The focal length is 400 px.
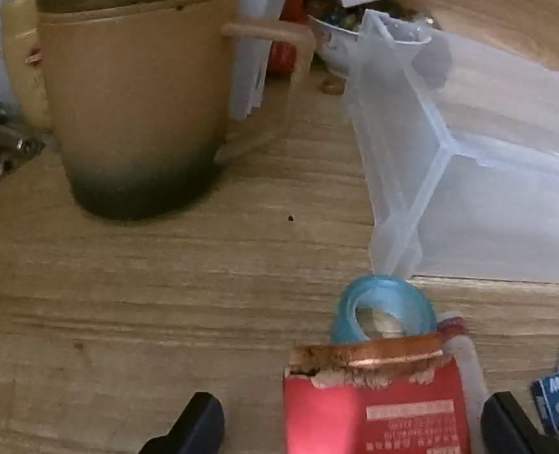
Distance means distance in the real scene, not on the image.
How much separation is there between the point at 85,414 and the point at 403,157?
156mm

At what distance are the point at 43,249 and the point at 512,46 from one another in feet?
1.468

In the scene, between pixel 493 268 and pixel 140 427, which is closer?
pixel 140 427

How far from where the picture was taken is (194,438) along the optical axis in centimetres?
8.4

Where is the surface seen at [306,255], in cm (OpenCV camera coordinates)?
(1.2, 1.3, 18.2)

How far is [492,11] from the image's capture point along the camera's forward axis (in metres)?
0.321

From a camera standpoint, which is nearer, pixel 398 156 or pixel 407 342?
pixel 407 342

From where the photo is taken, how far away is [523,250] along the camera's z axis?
159 mm

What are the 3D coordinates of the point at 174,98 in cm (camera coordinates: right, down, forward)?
(-4.2, -5.1, 14.6)

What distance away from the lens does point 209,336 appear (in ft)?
0.488

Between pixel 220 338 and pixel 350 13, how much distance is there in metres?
0.255

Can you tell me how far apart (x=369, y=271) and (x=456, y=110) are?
0.174 m

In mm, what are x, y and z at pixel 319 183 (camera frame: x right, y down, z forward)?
(22, -24, 219)

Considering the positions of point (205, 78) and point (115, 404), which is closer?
point (115, 404)

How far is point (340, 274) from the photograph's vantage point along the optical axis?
0.575 feet

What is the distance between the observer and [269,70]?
11.37 inches

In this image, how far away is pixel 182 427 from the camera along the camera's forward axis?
0.283 feet

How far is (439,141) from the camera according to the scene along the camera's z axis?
4.61 inches

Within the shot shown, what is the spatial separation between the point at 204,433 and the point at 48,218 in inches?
5.99

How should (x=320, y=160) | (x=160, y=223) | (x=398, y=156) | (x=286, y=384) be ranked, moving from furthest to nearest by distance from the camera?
(x=320, y=160) → (x=160, y=223) → (x=398, y=156) → (x=286, y=384)

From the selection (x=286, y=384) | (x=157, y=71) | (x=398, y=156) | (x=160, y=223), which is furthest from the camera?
(x=160, y=223)

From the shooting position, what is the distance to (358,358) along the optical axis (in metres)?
0.116

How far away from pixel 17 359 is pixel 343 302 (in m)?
0.138
